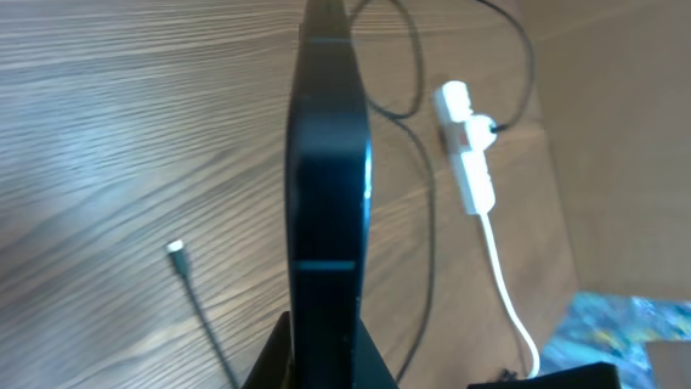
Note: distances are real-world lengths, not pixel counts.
distance from the point at column 538, row 151 to the point at column 261, row 373 is roughly 90.8 cm
distance from the point at column 634, row 75 to the point at column 531, row 190 is roughly 28.0 cm
distance from the point at column 267, row 131 to the point at column 244, row 187 is roughly 6.3 cm
The point at column 267, row 131 has a depth from the camera of 39.0 cm.
Along the camera's viewing axis, the point at column 261, row 373 is 6.6 cm out.
